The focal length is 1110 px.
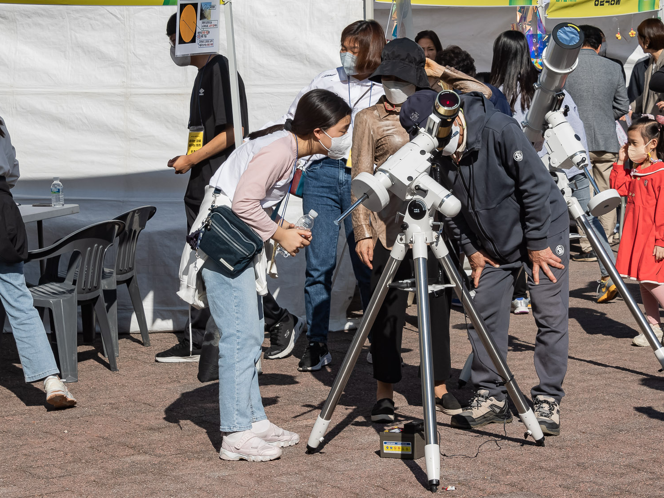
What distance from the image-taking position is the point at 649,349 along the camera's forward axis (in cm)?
706

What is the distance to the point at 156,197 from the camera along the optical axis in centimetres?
849

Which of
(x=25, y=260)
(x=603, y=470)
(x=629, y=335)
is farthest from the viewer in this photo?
(x=629, y=335)

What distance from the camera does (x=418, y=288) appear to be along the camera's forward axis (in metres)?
4.61

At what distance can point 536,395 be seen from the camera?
17.6 ft

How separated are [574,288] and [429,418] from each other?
4997 millimetres

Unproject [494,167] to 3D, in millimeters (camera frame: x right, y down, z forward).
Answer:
(735, -369, 4975)

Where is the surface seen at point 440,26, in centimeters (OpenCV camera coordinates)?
(110, -228, 1124)

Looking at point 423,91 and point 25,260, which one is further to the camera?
point 25,260

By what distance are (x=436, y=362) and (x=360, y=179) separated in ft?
5.69

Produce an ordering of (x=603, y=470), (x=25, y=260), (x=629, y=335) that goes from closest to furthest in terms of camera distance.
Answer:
1. (x=603, y=470)
2. (x=25, y=260)
3. (x=629, y=335)

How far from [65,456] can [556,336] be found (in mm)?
2376

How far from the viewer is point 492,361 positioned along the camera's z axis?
16.5 ft

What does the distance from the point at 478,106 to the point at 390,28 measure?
10.5 feet

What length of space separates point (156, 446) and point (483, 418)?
1579 mm

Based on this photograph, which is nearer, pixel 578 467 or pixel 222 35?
pixel 578 467

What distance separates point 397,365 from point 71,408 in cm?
186

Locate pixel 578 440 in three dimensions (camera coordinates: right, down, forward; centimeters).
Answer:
(115, 90, 516)

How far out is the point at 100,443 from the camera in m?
5.53

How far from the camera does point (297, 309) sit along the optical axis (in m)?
8.04

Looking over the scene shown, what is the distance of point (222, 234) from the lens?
4.96 meters

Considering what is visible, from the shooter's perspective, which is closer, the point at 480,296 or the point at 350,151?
the point at 480,296

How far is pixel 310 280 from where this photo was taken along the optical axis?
6.89 m
